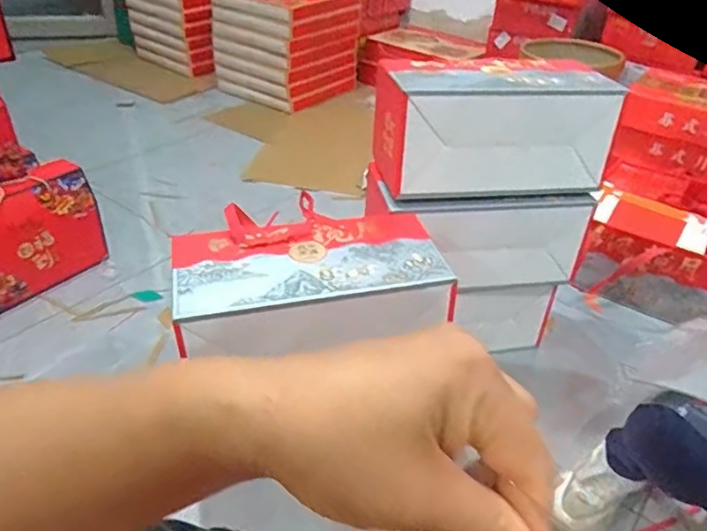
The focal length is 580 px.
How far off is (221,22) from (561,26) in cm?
143.2

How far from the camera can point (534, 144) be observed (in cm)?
108.5

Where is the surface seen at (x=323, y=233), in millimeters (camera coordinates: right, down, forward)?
(-48, -51, 929)

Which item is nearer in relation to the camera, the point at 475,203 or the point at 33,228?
the point at 475,203

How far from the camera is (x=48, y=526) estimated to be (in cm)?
22.3

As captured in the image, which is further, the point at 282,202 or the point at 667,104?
the point at 282,202

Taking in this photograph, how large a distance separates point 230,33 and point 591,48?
1534 millimetres

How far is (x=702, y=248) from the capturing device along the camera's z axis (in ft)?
4.542

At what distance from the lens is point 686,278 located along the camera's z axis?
138.1 cm

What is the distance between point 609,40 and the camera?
2156mm

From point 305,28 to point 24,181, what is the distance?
1.532 m

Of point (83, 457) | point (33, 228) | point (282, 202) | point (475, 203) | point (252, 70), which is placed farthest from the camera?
point (252, 70)

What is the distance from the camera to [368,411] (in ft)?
0.567

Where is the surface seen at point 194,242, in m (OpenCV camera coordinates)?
(-0.246, -0.036, 0.902)

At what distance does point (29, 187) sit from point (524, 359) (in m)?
1.217

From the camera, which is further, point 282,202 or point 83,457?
point 282,202

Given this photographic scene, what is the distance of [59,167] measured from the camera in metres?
1.457

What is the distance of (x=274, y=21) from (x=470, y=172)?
70.86 inches

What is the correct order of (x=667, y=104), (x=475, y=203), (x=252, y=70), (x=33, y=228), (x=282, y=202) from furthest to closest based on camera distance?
(x=252, y=70), (x=282, y=202), (x=667, y=104), (x=33, y=228), (x=475, y=203)

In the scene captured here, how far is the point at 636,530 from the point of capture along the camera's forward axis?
986 millimetres

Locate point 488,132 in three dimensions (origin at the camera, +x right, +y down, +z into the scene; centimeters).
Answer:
(24.8, -24.3, 106.7)

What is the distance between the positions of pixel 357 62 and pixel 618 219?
1.724m

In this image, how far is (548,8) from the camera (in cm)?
221.9
